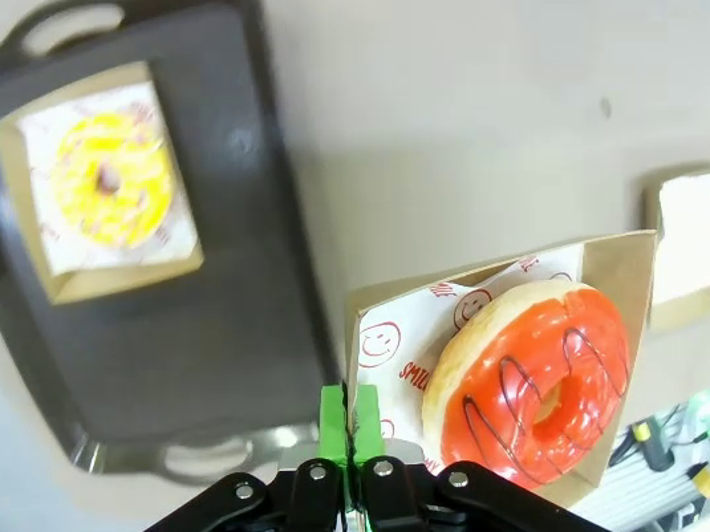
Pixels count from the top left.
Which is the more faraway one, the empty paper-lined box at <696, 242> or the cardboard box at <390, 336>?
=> the empty paper-lined box
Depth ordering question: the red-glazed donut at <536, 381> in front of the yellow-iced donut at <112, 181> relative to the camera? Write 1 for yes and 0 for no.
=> 1
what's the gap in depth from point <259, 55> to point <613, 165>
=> 58 mm, approximately.
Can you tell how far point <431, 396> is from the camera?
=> Looks like 165 mm.
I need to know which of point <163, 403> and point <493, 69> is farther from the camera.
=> My answer is point <163, 403>.
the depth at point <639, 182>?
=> The camera is 376 mm from point <639, 182>.
